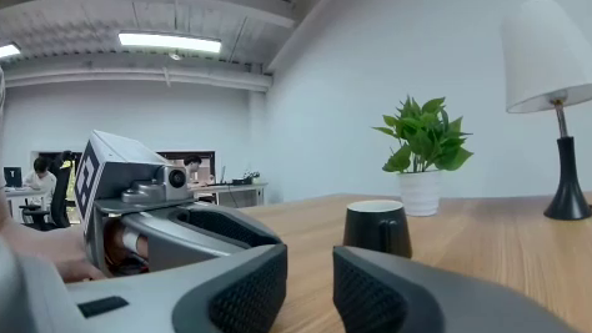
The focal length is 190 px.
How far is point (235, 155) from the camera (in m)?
3.071
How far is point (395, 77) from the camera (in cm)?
113.1
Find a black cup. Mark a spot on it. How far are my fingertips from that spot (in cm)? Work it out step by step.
Where the fingertips would meet: pixel (293, 243), depth ≈ 10.7 cm
Black cup: pixel (376, 227), depth ≈ 18.6 cm
Ahead = object depth − fingertip depth = 18.6 − 10.7 = 7.9 cm
Right of the fingertips ≈ 8.2 cm
Down from the fingertips ≈ 2.4 cm
Straight-line distance = √(ahead² + right² + down²) = √(7.9² + 8.2² + 2.4²) = 11.6 cm
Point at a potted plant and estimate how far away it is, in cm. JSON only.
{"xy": [421, 150], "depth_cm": 37.6}
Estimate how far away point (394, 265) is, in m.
0.077
